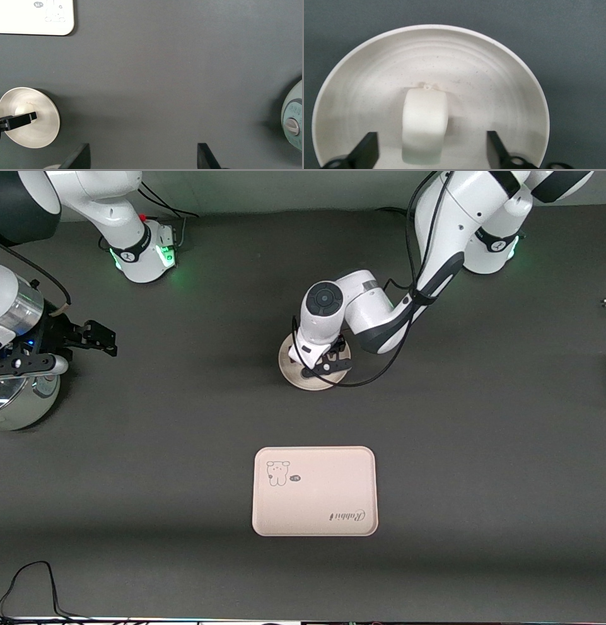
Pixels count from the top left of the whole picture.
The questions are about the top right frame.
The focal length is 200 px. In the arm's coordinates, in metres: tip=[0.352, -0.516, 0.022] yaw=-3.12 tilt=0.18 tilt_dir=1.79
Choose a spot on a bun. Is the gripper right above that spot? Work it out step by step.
Bun: pixel (426, 122)
Going straight down, the gripper lands at: (433, 145)
Offset right in the picture ≈ -0.004 m
Offset up in the picture ≈ 0.024 m
Picture right, in the arm's axes = (cos(yaw), sin(yaw)) = (cos(-3.12), sin(-3.12)) = (-1.000, -0.022)
Picture up, in the arm's axes = (-sin(yaw), cos(yaw)) = (0.022, -1.000)
Move = offset right × picture right + offset up × picture up = -0.004 × (-1.000, -0.022) + 0.024 × (0.022, -1.000) = (0.005, -0.024) m
Target = tip + move = (0.352, -0.516) + (0.005, -0.024) = (0.357, -0.540) m
Distance to move = √(0.005² + (-0.024)²) = 0.025 m
Lined up (within 0.02 m)? 0.025 ≥ 0.02, so no
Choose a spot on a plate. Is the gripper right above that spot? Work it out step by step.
Plate: pixel (358, 56)
Going straight down, the gripper lands at: (433, 145)
Offset right in the picture ≈ -0.055 m
Offset up in the picture ≈ 0.075 m
Picture right, in the arm's axes = (cos(yaw), sin(yaw)) = (cos(-3.12), sin(-3.12)) = (-1.000, -0.022)
Picture up, in the arm's axes = (-sin(yaw), cos(yaw)) = (0.022, -1.000)
Move = offset right × picture right + offset up × picture up = -0.055 × (-1.000, -0.022) + 0.075 × (0.022, -1.000) = (0.057, -0.074) m
Target = tip + move = (0.352, -0.516) + (0.057, -0.074) = (0.409, -0.590) m
Distance to move = √(0.057² + (-0.074)²) = 0.093 m
Lined up (within 0.02 m)? 0.093 ≥ 0.02, so no
